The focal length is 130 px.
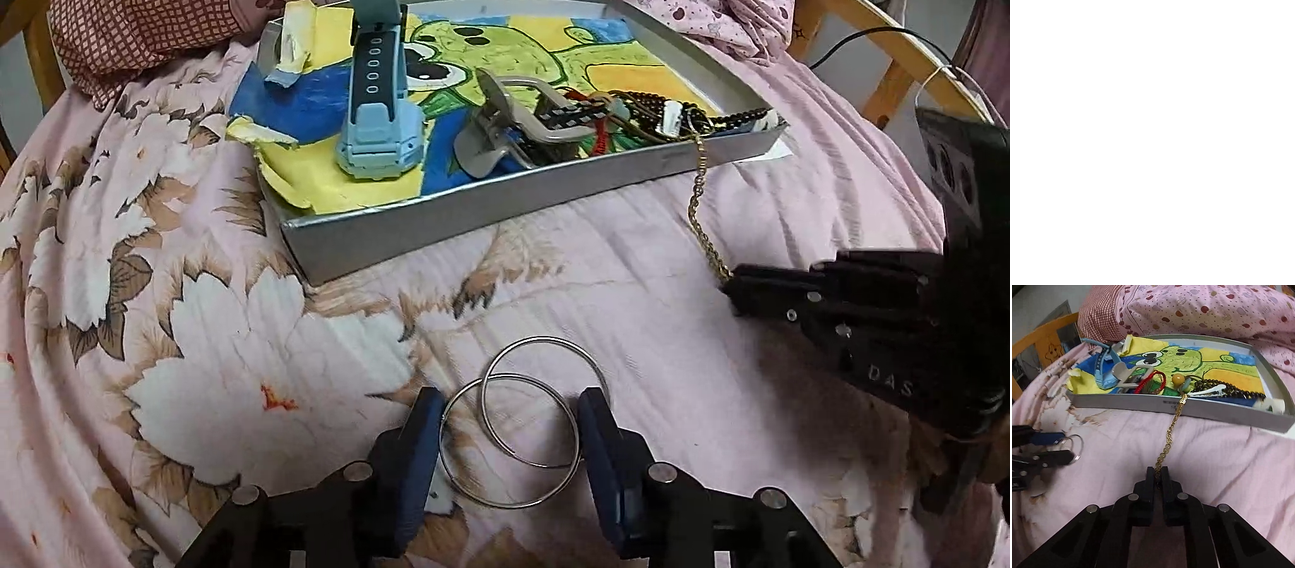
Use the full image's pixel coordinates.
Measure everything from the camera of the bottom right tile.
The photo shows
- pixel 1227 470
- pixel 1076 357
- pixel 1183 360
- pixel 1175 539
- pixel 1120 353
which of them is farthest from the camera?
pixel 1076 357

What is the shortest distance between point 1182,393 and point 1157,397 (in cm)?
5.0

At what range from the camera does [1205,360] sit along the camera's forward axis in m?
0.237

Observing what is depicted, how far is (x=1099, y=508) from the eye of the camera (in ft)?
0.206

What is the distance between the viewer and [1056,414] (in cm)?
20.6

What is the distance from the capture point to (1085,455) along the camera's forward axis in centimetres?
14.1

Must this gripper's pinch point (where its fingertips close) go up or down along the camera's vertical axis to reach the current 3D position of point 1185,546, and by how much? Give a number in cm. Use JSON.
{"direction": "down", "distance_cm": 4.8}

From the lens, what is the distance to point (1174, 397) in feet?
0.437

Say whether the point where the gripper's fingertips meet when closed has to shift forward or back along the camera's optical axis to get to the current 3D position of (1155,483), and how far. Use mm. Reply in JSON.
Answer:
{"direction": "back", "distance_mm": 18}

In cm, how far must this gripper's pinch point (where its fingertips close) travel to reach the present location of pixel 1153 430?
4.8

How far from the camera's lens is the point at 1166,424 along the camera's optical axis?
0.493ft

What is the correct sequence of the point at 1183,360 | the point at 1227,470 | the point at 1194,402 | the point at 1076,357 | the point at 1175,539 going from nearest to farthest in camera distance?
the point at 1175,539 → the point at 1227,470 → the point at 1194,402 → the point at 1183,360 → the point at 1076,357

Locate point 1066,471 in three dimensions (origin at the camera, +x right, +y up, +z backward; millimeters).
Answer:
(-105, -52, -129)

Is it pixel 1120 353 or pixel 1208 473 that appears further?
pixel 1120 353

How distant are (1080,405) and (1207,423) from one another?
19.1 centimetres

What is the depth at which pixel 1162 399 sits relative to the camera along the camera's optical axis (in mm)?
141

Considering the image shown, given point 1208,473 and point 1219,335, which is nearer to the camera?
point 1208,473

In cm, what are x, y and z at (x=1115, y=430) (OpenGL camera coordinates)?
(-4.6, -0.4, -15.7)

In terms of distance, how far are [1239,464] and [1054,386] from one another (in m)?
0.409

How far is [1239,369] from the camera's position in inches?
8.23

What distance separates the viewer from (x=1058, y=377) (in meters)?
0.296

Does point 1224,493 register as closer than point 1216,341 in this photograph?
Yes

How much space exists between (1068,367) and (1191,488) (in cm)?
44.7

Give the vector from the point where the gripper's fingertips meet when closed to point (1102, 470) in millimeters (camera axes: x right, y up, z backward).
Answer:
(-57, 2, -1)

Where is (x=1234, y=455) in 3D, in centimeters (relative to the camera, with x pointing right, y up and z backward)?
(8.1, -2.8, -11.4)

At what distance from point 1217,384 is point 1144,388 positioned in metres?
0.106

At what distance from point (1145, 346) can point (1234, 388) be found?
25.1 centimetres
